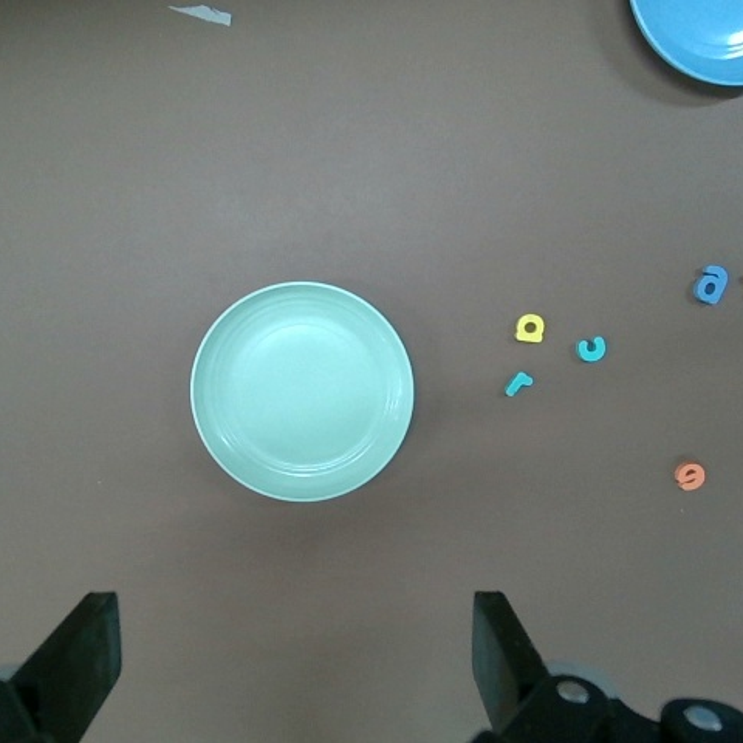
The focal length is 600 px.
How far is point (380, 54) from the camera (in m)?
0.520
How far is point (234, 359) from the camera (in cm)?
54.5
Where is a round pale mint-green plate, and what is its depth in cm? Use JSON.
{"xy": [302, 380], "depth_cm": 55.0}
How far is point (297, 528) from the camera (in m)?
0.573
